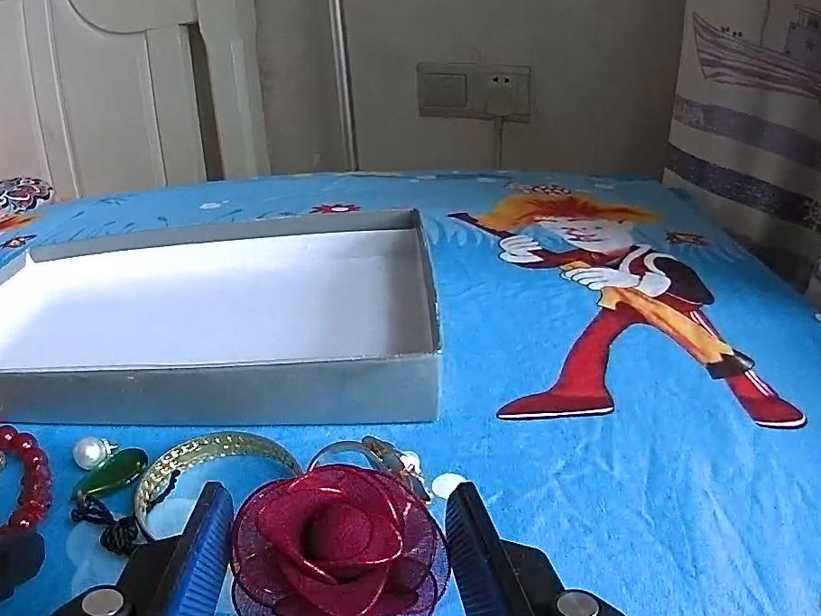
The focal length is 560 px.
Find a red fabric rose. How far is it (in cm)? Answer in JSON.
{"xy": [340, 562], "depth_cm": 9.9}
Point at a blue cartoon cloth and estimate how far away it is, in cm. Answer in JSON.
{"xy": [696, 448], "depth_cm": 18.9}
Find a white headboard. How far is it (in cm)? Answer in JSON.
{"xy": [19, 61], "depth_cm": 93.6}
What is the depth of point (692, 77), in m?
0.469
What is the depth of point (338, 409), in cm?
22.0
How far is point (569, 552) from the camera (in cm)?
16.0
